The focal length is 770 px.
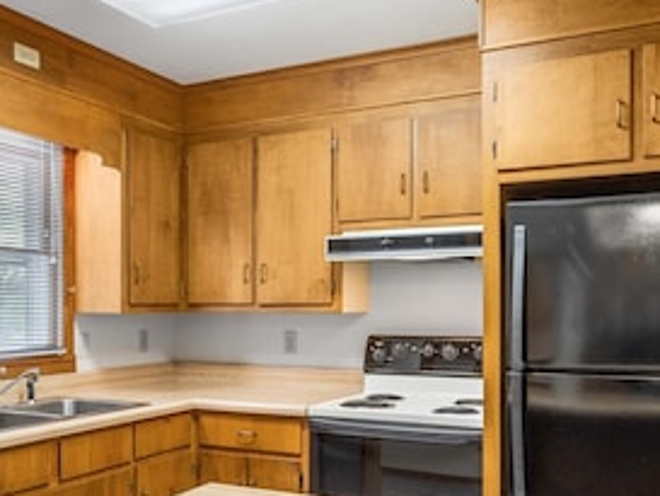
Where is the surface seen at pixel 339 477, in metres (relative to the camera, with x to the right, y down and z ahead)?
(0.04, 0.92, 2.99)

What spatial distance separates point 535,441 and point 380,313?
1.31 metres

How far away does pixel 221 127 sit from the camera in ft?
12.9

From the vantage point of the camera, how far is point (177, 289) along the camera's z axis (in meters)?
3.94

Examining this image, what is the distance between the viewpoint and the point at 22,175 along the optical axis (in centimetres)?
347

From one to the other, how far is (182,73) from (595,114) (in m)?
2.09

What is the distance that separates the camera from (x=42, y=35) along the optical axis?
3.20 m

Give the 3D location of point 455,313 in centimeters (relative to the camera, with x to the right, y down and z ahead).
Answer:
(58, 31, 353)

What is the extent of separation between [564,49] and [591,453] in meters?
1.36

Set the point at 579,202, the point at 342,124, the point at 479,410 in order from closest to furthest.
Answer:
the point at 579,202 → the point at 479,410 → the point at 342,124

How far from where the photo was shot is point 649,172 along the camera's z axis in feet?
8.23

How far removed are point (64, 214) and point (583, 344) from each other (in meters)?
2.45

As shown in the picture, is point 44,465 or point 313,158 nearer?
point 44,465

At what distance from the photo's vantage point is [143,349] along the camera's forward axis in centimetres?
405

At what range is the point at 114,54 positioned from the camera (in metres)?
3.56

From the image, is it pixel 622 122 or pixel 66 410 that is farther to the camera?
pixel 66 410

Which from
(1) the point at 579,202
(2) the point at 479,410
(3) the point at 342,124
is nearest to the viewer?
(1) the point at 579,202

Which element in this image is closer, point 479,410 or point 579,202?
point 579,202

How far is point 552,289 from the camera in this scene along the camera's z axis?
253 cm

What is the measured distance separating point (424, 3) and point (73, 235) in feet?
6.40

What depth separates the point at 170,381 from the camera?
160 inches

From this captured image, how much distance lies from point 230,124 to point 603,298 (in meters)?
2.15

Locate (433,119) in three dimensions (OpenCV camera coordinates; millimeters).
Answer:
(455, -550, 3384)
